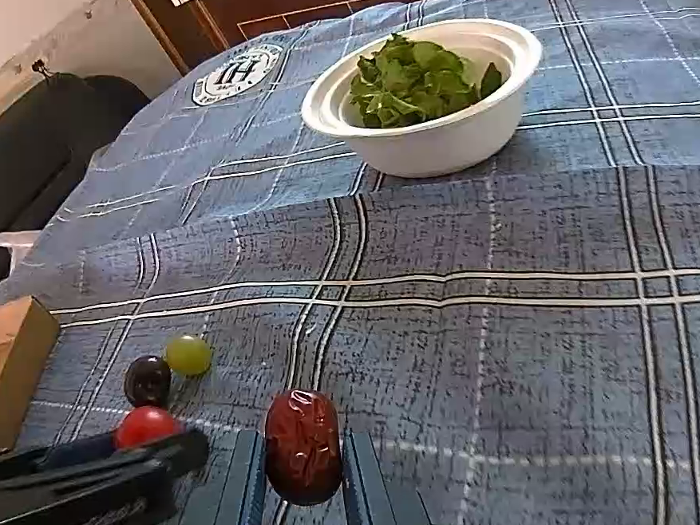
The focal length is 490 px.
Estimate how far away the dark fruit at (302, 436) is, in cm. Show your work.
Physical size ~ 3.0 cm
Edge pixels: (301, 390), (305, 505)
Size in the image = sqrt((305 - 301)**2 + (505 - 390)**2) = 115 px
Distance = focal length * physical size / size in the image = 490 * 3.0 / 115 = 12.8 cm
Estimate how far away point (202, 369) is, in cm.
25.4
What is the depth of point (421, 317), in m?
0.217
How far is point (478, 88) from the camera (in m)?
0.237
